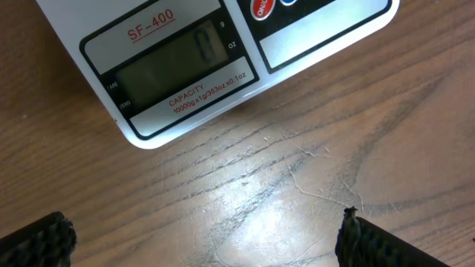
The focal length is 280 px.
Euclidean distance, fingertips → the display located at (168, 68)? (Unit: meters) No need to be exact. 0.08
Along the direction of approach, how far does the scale located at (181, 43) lie ahead of the tips? (Unit: meters) No need to be exact. 0.07
My fingers vs the scale located at (181, 43): how far apart, left to right? (Unit: meters) No need to be exact. Count right as positive. -0.01
